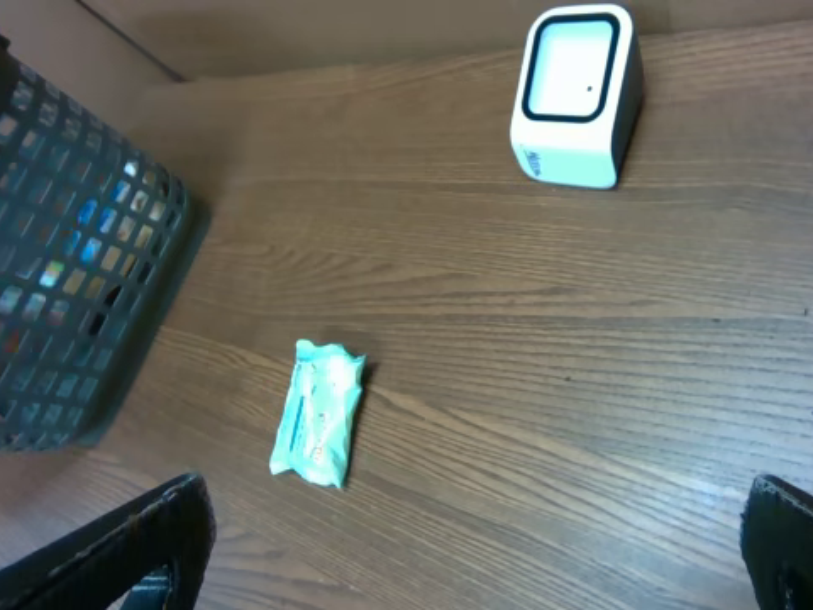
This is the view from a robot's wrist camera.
Input: Take the grey basket @ x=66, y=219 as the reference point: in the frame, is the green packet up or down from it?
Options: down | up
Output: down
Input: The grey basket @ x=66, y=219 is the target. Which way does the green packet have to move in the image to reach it, right or left?
Options: right | left
Output: left
